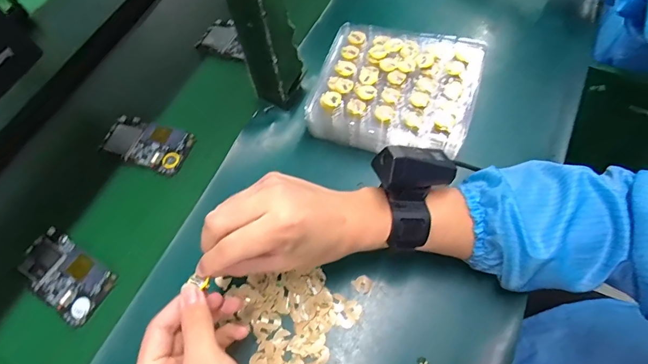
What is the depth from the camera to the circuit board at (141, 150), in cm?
52.0
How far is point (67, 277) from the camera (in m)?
0.44
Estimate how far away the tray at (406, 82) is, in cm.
47.1
